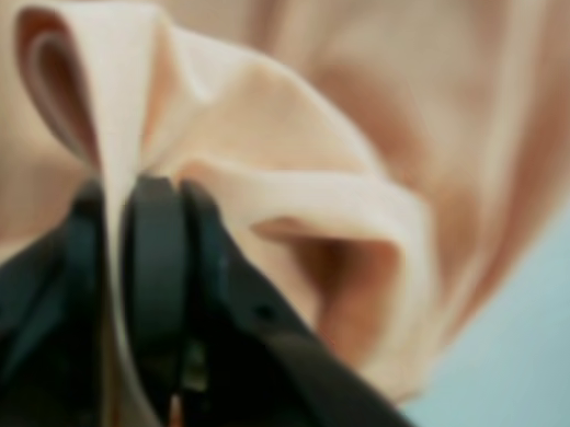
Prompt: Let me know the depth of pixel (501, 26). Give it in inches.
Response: Roughly 8.1 inches from the viewpoint.

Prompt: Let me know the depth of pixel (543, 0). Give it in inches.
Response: Roughly 8.0 inches from the viewpoint.

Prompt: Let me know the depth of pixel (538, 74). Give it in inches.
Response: Roughly 8.2 inches from the viewpoint.

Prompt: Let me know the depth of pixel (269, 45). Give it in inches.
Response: Roughly 8.4 inches from the viewpoint.

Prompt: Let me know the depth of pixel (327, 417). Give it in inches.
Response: Roughly 2.7 inches from the viewpoint.

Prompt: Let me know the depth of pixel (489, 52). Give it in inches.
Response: Roughly 8.1 inches from the viewpoint.

